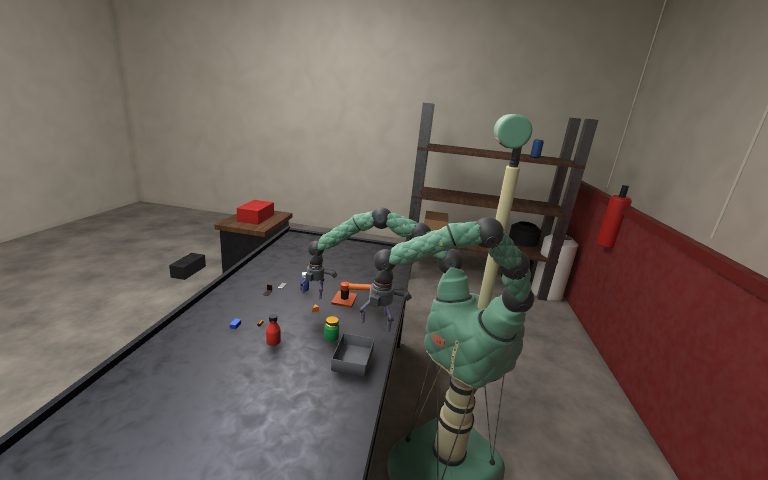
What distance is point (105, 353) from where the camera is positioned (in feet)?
8.608

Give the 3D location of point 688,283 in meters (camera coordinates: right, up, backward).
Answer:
(1.873, -0.268, -2.252)

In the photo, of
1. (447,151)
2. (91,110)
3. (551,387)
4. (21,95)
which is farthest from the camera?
(91,110)

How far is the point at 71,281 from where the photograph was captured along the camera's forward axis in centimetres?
347.9

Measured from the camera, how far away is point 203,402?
125.1 cm

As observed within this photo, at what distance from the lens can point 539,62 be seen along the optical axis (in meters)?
4.414

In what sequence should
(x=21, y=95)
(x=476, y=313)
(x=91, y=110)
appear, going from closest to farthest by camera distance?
1. (x=476, y=313)
2. (x=21, y=95)
3. (x=91, y=110)

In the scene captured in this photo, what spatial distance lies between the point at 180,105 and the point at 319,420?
18.157 ft

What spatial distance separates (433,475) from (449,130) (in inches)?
159.65

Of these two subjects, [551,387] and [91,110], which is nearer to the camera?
[551,387]

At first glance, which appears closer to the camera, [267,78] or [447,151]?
[447,151]

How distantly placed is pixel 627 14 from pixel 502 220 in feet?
14.038

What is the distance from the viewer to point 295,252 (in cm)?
250.6

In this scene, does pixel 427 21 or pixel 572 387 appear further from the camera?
pixel 427 21

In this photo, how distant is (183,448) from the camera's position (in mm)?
1087

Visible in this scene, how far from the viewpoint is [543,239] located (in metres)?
4.262

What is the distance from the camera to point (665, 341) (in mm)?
2382

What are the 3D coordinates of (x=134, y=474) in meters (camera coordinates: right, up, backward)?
(-0.683, -0.642, -1.003)

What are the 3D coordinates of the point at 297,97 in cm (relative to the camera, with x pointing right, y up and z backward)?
(-118.2, 194.8, -500.5)

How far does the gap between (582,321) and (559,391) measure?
116.9 centimetres

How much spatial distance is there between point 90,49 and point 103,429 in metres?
5.631

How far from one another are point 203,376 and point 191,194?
5.138 meters

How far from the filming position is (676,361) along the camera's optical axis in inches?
88.90
